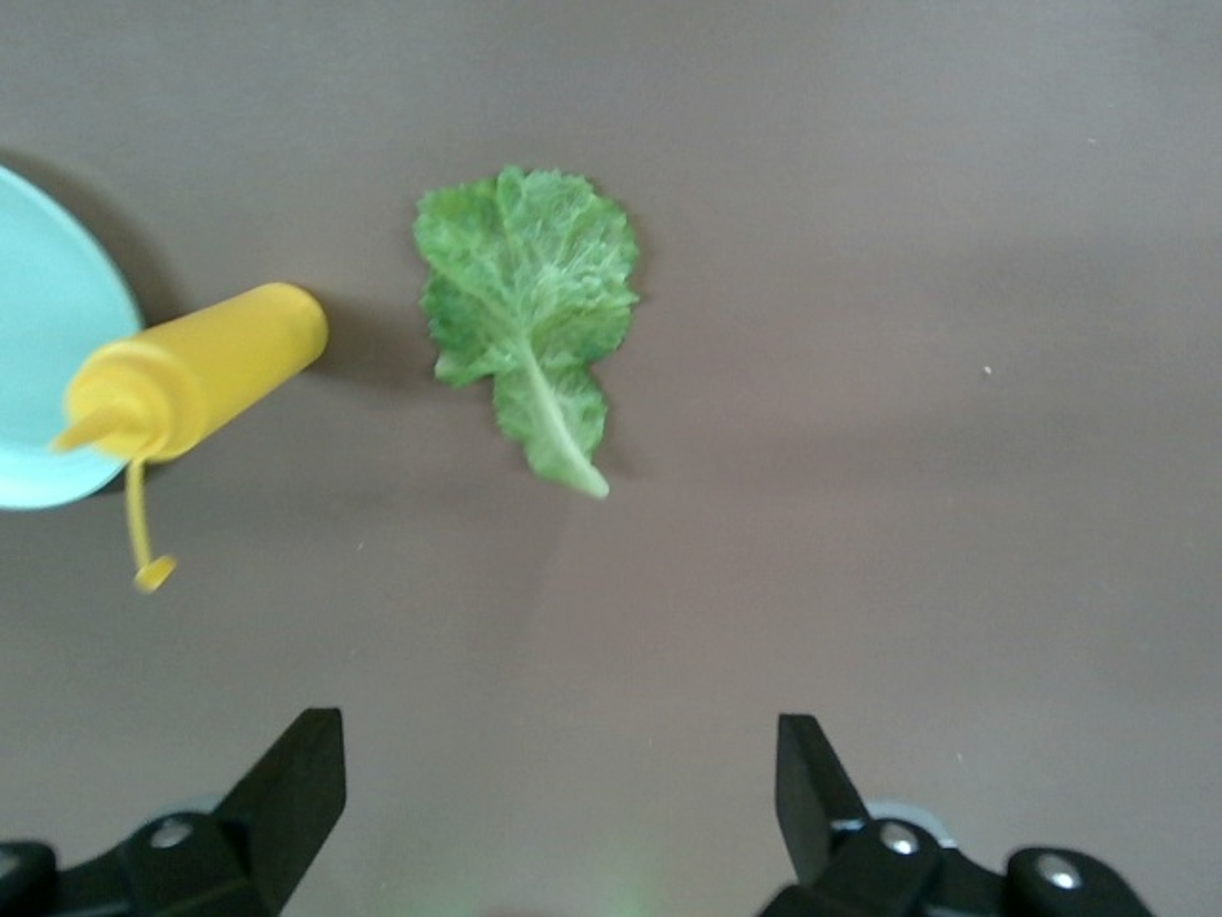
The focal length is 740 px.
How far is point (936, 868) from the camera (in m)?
0.10
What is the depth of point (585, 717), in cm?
50.8
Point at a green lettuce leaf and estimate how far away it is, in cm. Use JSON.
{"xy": [527, 300], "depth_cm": 37.5}
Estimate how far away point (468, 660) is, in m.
0.49
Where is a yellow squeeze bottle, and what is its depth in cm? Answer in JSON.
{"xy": [149, 392], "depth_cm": 26.5}
